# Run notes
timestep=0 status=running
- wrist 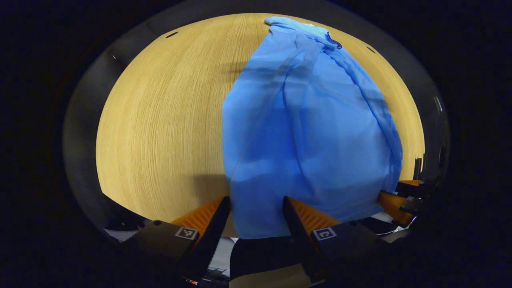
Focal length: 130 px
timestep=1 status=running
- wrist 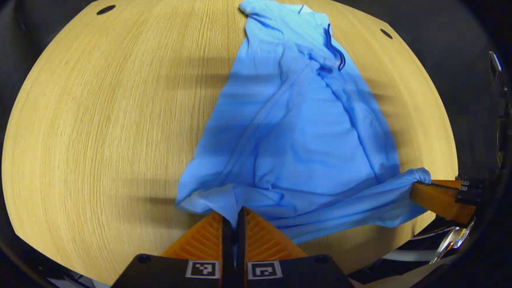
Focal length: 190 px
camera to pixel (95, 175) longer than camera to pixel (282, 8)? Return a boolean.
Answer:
False
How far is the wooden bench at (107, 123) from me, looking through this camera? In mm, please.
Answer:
177 millimeters
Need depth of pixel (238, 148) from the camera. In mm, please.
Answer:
189 millimeters
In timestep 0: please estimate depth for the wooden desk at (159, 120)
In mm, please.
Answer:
157 millimeters
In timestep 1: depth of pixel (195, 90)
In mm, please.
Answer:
212 millimeters
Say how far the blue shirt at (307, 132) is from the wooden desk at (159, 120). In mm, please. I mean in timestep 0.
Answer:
217 millimeters
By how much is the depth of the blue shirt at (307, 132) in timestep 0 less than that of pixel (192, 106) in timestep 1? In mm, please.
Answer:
58 millimeters
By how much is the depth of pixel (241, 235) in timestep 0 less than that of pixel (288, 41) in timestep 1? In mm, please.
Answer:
116 millimeters
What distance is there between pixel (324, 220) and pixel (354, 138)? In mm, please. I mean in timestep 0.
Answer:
134 millimeters
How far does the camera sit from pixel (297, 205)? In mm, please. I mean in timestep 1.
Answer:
177 millimeters
